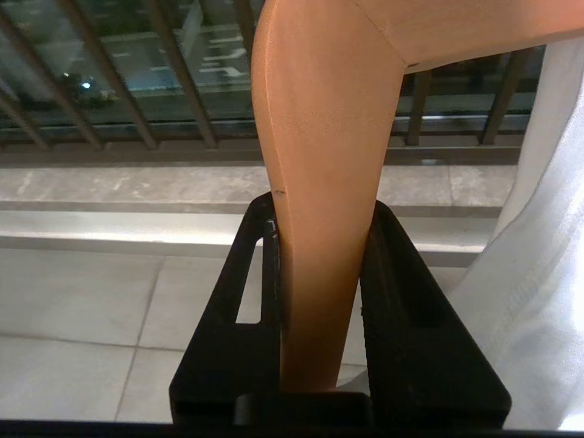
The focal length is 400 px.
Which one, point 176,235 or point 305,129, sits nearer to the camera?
point 305,129

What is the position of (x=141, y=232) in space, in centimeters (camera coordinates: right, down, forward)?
(-37.5, 3.2, 98.2)

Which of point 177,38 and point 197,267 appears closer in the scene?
point 177,38

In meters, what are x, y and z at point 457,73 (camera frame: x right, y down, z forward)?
(0.271, -0.240, 0.655)

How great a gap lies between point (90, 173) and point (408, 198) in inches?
26.84

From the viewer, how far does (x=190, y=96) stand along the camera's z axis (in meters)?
0.70

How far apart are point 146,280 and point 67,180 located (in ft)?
1.03

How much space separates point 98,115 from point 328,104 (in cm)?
80.0

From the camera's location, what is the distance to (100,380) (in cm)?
92.1

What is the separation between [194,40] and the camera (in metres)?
0.64

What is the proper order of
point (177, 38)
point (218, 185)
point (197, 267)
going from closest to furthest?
point (177, 38), point (218, 185), point (197, 267)

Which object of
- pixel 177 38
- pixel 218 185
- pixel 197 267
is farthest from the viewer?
pixel 197 267

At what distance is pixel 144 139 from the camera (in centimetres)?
79.2

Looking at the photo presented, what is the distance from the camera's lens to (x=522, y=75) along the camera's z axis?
648mm

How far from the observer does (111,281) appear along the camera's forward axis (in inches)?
40.92

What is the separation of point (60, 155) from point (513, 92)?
34.87 inches

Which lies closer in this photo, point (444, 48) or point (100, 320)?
point (444, 48)

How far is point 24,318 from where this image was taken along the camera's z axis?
1023mm

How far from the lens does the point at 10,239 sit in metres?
1.09

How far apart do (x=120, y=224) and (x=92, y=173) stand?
0.16m

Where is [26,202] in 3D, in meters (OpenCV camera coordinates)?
(-0.596, -0.037, 0.874)

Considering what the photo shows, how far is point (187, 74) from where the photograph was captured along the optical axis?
0.66m

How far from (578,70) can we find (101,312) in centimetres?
108.0
